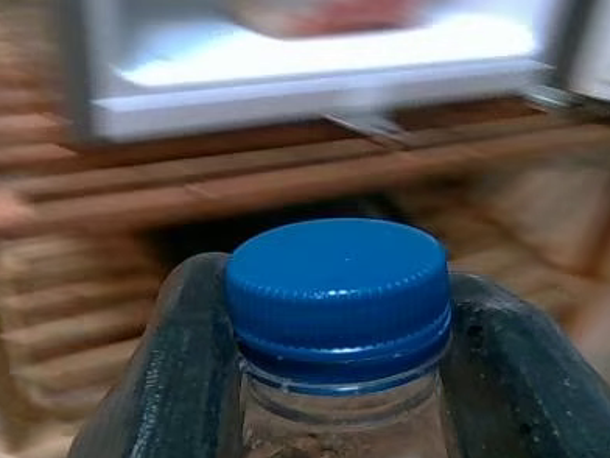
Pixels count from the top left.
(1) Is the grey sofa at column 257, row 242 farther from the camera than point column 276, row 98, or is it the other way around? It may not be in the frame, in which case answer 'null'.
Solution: null
